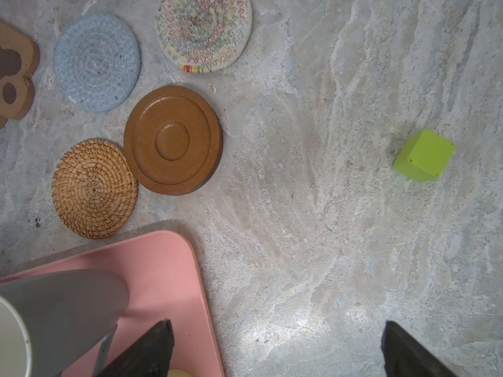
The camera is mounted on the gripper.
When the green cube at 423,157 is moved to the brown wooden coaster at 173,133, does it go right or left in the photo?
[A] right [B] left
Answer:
B
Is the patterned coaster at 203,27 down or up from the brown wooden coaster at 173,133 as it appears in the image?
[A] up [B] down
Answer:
A
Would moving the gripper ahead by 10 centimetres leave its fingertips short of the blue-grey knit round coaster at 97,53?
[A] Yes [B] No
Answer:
A
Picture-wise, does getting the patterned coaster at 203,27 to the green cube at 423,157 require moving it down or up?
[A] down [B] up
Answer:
A
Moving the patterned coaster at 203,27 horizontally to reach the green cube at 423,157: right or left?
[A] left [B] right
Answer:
B
